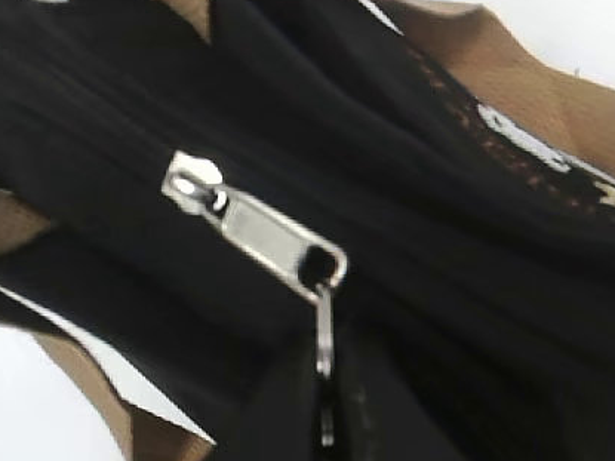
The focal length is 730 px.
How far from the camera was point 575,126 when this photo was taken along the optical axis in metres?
0.221

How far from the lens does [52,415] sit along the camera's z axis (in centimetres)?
35.1

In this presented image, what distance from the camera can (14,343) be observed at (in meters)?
0.363

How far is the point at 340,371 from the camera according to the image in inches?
4.02

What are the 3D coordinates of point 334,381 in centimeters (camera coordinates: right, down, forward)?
(0.4, 2.2, 10.6)

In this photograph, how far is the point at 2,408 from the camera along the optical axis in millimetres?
359

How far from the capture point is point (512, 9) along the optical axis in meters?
0.298

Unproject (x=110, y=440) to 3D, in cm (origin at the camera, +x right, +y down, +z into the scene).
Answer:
(-9.0, 9.7, 34.0)

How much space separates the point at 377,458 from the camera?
80 mm

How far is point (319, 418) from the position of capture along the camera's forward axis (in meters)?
0.096

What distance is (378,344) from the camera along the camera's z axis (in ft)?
0.362
